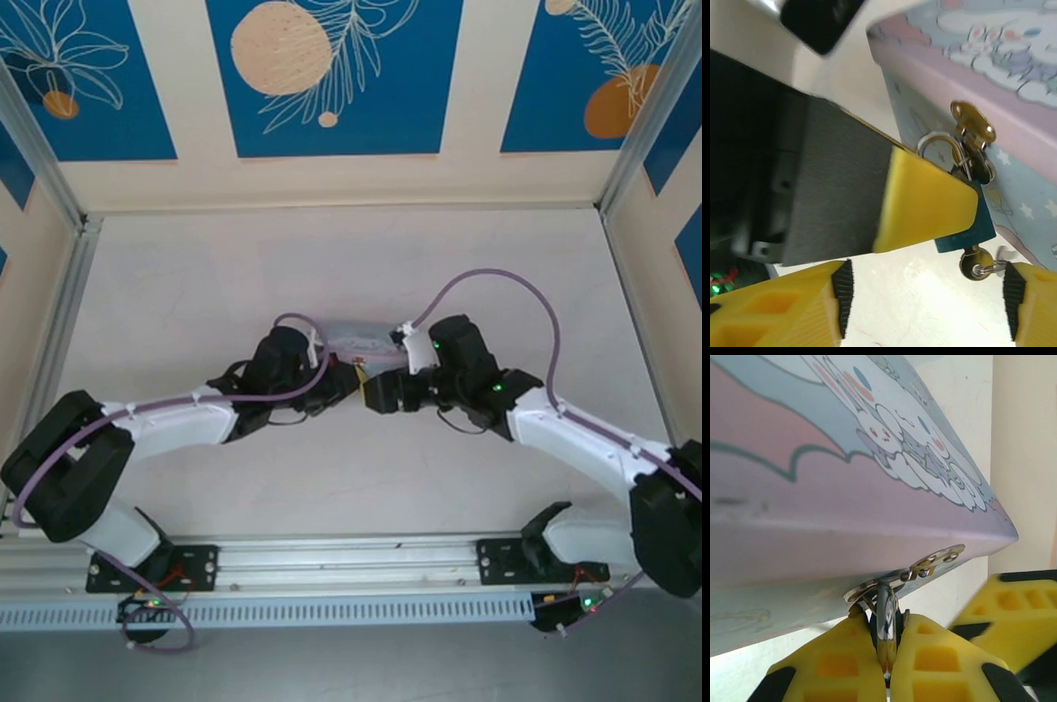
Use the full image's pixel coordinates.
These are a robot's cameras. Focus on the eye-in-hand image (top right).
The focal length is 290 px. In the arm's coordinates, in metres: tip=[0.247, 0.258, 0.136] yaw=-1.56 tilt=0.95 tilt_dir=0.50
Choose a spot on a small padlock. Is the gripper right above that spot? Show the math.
Small padlock: at (968, 237)
Spot straight below the gripper: (966, 274)
Error right in the image ≈ 0.005 m
Error up in the image ≈ 0.014 m
Image right, in the arm's axes = (cos(yaw), sin(yaw)) = (cos(-1.56), sin(-1.56)) = (0.011, -1.000)
Image up, in the arm's axes = (-sin(yaw), cos(yaw)) = (1.000, 0.011)
Move = error right · image right + error up · image up = 0.005 · (0.011, -1.000) + 0.014 · (1.000, 0.011) = (0.014, -0.005) m
Goal = tip + move = (0.247, 0.258) + (0.014, -0.005) = (0.261, 0.253) m
Length of the move = √(0.014² + (-0.005)²) = 0.015 m
Lined up (within 0.02 m)? 0.015 < 0.02, so yes
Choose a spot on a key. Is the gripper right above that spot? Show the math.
Key: at (974, 262)
Spot straight below the gripper: (966, 274)
Error right in the image ≈ 0.004 m
Error up in the image ≈ 0.005 m
Image right, in the arm's axes = (cos(yaw), sin(yaw)) = (cos(-1.56), sin(-1.56)) = (0.011, -1.000)
Image up, in the arm's axes = (-sin(yaw), cos(yaw)) = (1.000, 0.011)
Move = error right · image right + error up · image up = 0.004 · (0.011, -1.000) + 0.005 · (1.000, 0.011) = (0.005, -0.004) m
Goal = tip + move = (0.247, 0.258) + (0.005, -0.004) = (0.252, 0.254) m
Length of the move = √(0.005² + (-0.004)²) = 0.006 m
Lined up (within 0.02 m)? 0.006 < 0.02, so yes
